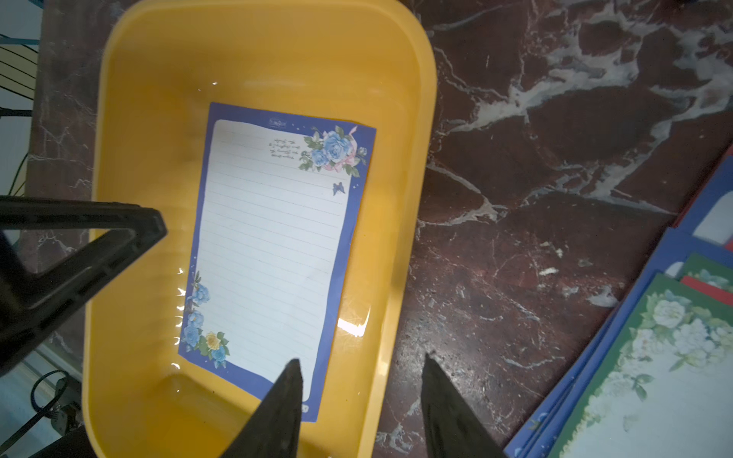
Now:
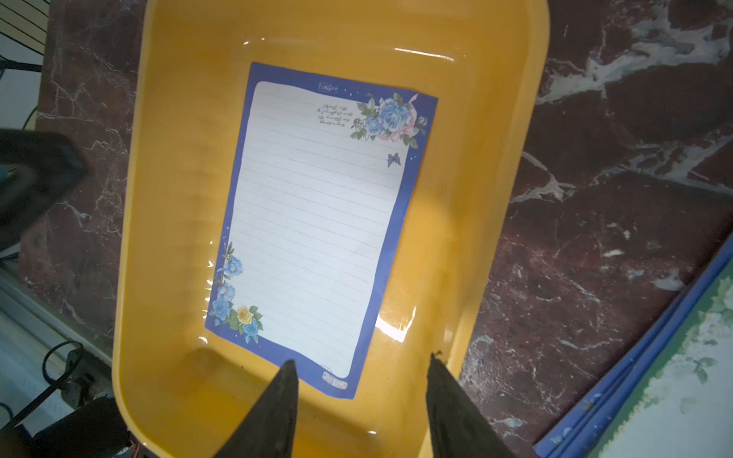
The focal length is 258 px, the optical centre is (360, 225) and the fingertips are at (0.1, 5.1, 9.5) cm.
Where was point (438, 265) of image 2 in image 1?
[383, 287]
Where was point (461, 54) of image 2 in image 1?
[392, 88]
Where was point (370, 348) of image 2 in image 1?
[328, 371]
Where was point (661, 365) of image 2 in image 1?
[599, 383]
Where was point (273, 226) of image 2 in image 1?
[235, 255]
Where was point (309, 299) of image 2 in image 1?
[270, 324]
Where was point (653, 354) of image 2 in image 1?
[591, 372]
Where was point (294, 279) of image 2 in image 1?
[256, 305]
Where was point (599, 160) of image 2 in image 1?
[527, 182]
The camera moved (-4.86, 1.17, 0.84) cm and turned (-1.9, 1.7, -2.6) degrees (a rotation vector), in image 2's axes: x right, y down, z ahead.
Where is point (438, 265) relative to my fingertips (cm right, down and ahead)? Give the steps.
Match in image 1: (383, 287)
Lens distortion: small
Without the rotation = (383, 287) rotated by (1.9, -1.7, 2.6) degrees = (373, 279)
Shift in x = 373 - 438 = -65 px
Pixels from centre = 373 - 360 = 13 px
Depth = (focal length * move right - pixels from centre * move ahead) / shift = (258 * (-4.86) - 13 * 0.84) / (-65) = (-1253.88 - 10.92) / (-65) = -1264.8 / (-65) = 19.5 cm
Right of the camera ≈ 5.9 cm
Down from the camera ≈ 2.8 cm
From the fingertips = (right, down, depth) - fingertips = (5.9, 2.8, 19.5) - (0.1, 5.1, 9.5) = (5.8, -2.3, 10.0) cm
Would closing now pinch that exact spot? no
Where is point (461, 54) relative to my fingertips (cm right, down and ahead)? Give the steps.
Match in image 1: (392, 88)
Lens distortion: small
Without the rotation = (392, 88) rotated by (1.9, -1.7, 2.6) degrees = (391, 79)
Shift in x = 391 - 461 = -70 px
Pixels from centre = 391 - 360 = 31 px
Depth = (focal length * move right - pixels from centre * move ahead) / shift = (258 * (-4.86) - 31 * 0.84) / (-70) = (-1253.88 - 26.04) / (-70) = -1279.92 / (-70) = 18.3 cm
Right of the camera ≈ 7.2 cm
Down from the camera ≈ -11.3 cm
From the fingertips = (right, down, depth) - fingertips = (7.2, -11.3, 18.3) - (0.1, 5.1, 9.5) = (7.1, -16.4, 8.8) cm
Would closing now pinch that exact spot? no
